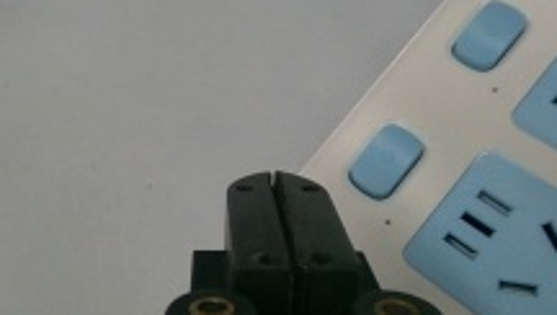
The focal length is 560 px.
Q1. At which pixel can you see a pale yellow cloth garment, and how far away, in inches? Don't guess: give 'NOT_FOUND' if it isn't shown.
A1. NOT_FOUND

Q2. Where in the image do you see a blue switch, and how far from the camera (in inches)? Don't guess: give 'NOT_FOUND' if it isn't shown.
A2. column 388, row 161, 5.5 inches

Q3. Depth of the surface at column 248, row 78 from the viewer (inches)?
A3. ~7.4 inches

Q4. Please compute the straight-line distance between the surface at column 468, row 114 and the surface at column 511, row 125. (Unit: inches)
A4. ~0.4 inches

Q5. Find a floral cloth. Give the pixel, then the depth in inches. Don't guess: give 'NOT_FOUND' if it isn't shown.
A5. NOT_FOUND

